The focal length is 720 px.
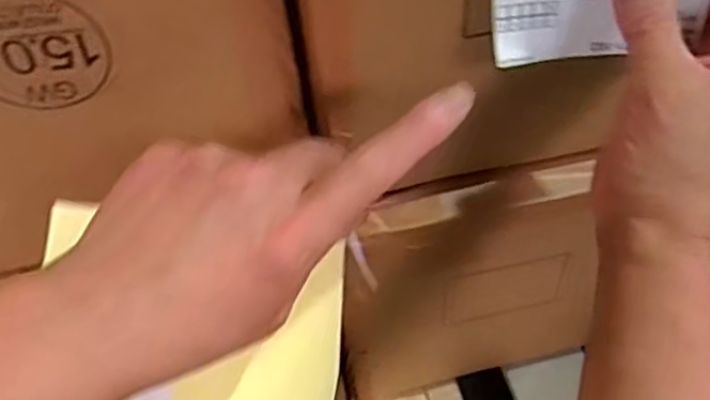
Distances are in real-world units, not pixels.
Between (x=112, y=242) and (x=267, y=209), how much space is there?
5.8 centimetres

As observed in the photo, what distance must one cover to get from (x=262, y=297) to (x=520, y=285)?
303 millimetres

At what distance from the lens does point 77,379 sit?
9.70 inches

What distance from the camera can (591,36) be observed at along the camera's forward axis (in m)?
0.334

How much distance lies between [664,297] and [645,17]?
11.5cm

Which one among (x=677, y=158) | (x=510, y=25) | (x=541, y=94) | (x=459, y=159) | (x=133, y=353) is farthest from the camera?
(x=459, y=159)

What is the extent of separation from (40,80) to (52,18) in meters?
0.034

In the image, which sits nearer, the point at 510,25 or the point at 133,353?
the point at 133,353

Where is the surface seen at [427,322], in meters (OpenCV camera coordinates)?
(0.055, 0.093, 0.541)

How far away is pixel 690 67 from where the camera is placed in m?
0.284

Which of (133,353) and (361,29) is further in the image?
(361,29)

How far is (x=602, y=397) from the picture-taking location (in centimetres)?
28.9

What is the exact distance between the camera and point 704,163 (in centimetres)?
28.3

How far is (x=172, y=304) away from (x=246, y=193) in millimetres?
47

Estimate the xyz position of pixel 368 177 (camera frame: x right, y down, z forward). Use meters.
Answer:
(0.005, -0.008, 0.271)

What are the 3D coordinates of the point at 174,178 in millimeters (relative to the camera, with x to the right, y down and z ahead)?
(-67, -8, 277)

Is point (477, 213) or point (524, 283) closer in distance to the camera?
point (477, 213)

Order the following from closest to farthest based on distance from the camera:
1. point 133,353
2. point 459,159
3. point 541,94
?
point 133,353
point 541,94
point 459,159

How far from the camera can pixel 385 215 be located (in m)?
0.442

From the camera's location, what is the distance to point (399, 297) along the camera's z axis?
500 millimetres

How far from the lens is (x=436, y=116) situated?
0.908ft

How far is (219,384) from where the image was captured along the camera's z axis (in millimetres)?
333
